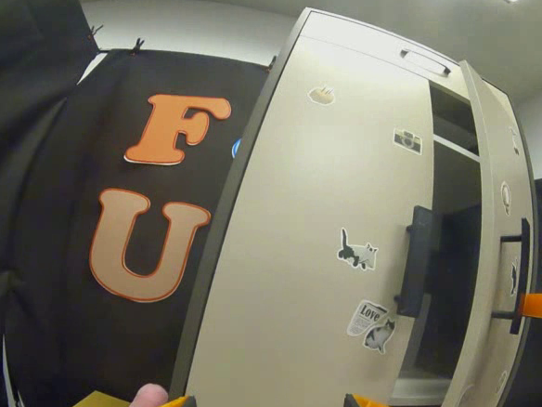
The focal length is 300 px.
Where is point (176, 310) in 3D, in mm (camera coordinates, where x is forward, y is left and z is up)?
(677, 242, -300)

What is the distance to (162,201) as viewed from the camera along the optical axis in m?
0.758

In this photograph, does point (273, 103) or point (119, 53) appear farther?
point (119, 53)

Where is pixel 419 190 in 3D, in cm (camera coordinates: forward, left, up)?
(38.2, -20.8, 2.7)

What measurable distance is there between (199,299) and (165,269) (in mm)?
464

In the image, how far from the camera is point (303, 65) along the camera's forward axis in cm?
43.5

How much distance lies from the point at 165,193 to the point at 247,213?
1.670 ft

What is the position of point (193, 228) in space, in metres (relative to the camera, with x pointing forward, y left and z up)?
(0.750, 0.201, -0.068)

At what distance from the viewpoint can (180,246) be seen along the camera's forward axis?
28.66 inches

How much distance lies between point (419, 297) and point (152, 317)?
2.085 feet

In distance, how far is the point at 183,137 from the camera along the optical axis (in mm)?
845

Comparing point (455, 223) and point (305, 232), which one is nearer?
point (305, 232)

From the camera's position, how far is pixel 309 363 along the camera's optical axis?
0.920 feet

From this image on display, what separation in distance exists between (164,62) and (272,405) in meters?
1.193

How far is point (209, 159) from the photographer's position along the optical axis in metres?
0.826

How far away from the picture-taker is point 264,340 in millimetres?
282

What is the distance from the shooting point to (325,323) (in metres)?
0.300

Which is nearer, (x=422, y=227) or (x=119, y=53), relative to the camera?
(x=422, y=227)

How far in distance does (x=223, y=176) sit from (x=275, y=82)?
1.463 ft

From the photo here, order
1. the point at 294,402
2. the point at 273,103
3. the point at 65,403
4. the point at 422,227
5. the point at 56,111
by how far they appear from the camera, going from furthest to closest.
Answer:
the point at 56,111 → the point at 65,403 → the point at 273,103 → the point at 422,227 → the point at 294,402

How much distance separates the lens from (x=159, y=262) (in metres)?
0.705

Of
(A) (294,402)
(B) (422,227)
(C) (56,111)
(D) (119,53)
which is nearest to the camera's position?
(A) (294,402)

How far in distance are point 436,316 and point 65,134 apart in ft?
3.873
